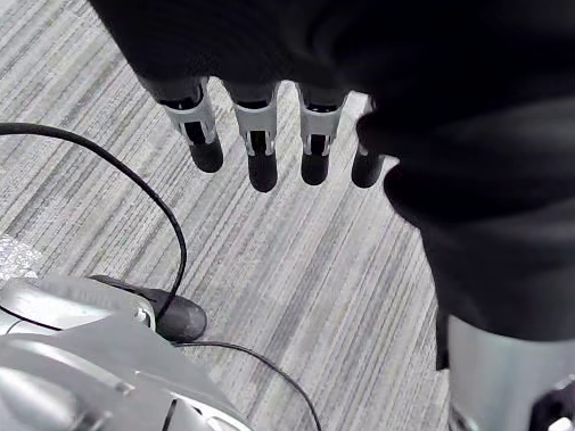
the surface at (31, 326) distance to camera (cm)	25
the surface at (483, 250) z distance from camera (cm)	8
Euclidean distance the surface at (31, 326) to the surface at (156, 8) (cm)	26
